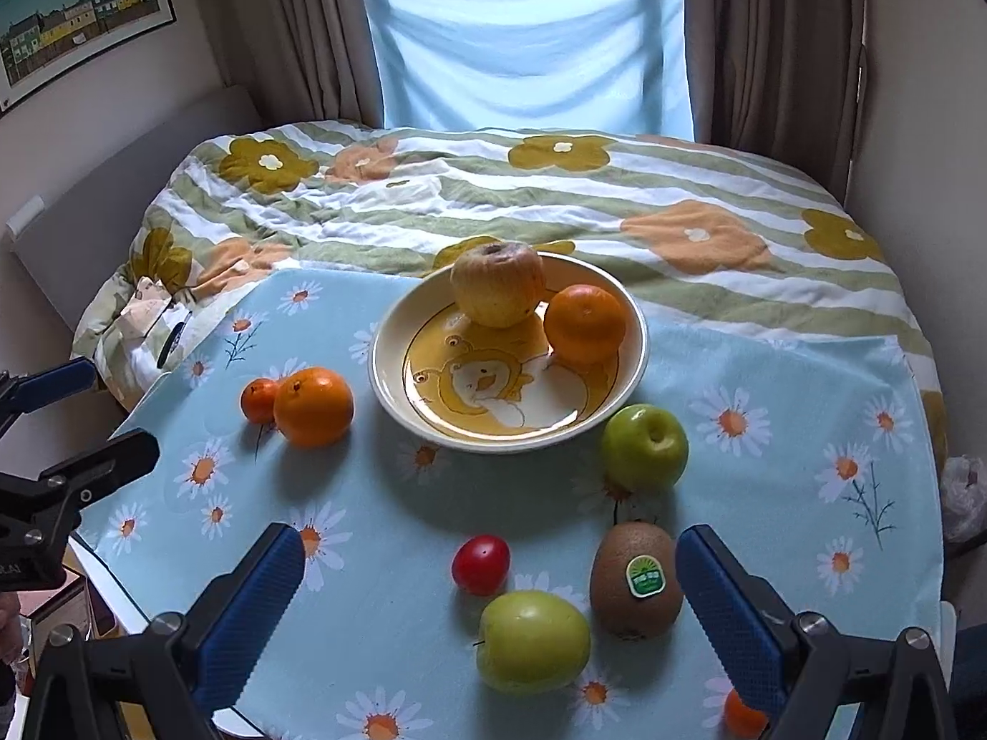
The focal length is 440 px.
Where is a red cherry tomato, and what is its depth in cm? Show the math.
Location: (480, 565)
Edges: (453, 558), (509, 572)
Apparent span = √((509 - 453)² + (572 - 558)²) = 58 px
True span ≈ 3.0 cm
Depth = focal length · true span / apparent span = 440 · 3.0 / 58 = 22.8 cm
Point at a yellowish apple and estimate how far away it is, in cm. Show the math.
Location: (496, 283)
Edges: (454, 296), (544, 273)
Apparent span = √((544 - 454)² + (296 - 273)²) = 93 px
True span ≈ 6.8 cm
Depth = focal length · true span / apparent span = 440 · 6.8 / 93 = 32.2 cm
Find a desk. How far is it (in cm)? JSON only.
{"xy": [807, 418], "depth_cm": 26.3}
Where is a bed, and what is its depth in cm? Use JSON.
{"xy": [628, 203], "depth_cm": 80.1}
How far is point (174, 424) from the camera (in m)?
0.347
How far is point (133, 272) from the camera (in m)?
0.875
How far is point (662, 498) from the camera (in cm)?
24.9
